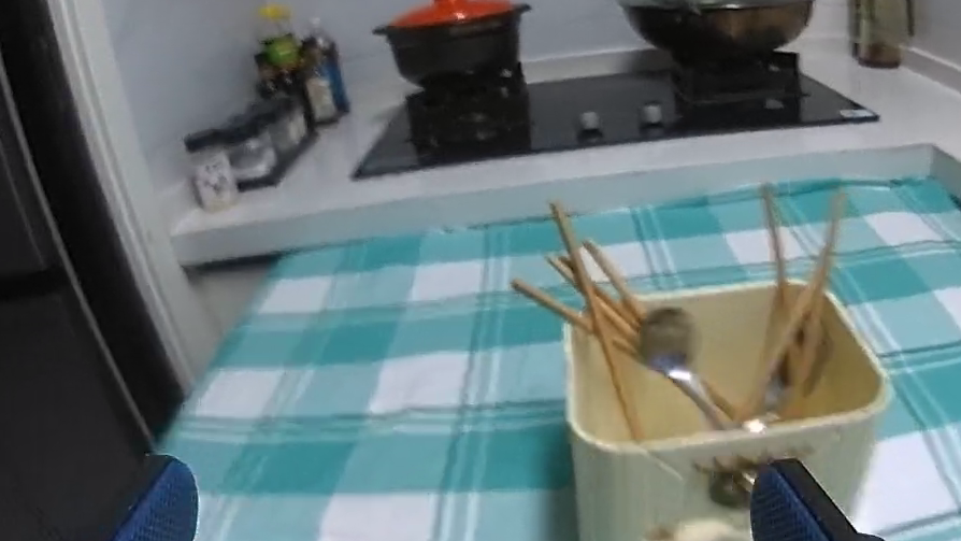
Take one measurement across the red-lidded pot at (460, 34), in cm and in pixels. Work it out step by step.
True span ≈ 20.1 cm
Edges: (390, 43), (520, 19)
Span in pixels = √((520 - 390)² + (43 - 19)²) = 132 px
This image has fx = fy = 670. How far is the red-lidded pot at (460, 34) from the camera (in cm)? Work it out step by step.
Distance = focal length × true span / span in pixels = 670 × 20.1 / 132 = 102.0 cm
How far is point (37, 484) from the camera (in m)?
1.058
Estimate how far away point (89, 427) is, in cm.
94.9
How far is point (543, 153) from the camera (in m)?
0.855
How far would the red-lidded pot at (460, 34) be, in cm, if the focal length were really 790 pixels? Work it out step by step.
Distance = focal length × true span / span in pixels = 790 × 20.1 / 132 = 120.3 cm
